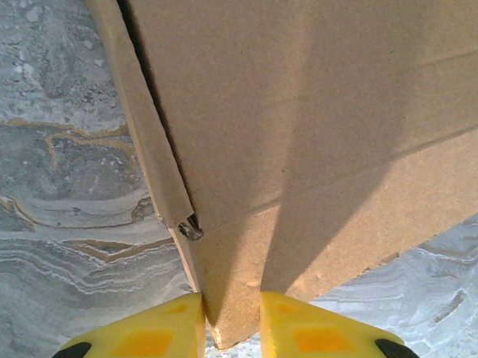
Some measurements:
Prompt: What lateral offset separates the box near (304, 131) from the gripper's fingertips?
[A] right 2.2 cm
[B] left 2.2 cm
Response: [A]

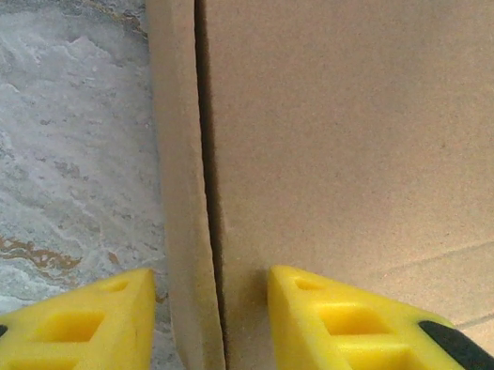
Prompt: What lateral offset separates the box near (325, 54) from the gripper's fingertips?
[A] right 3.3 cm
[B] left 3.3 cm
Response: [A]

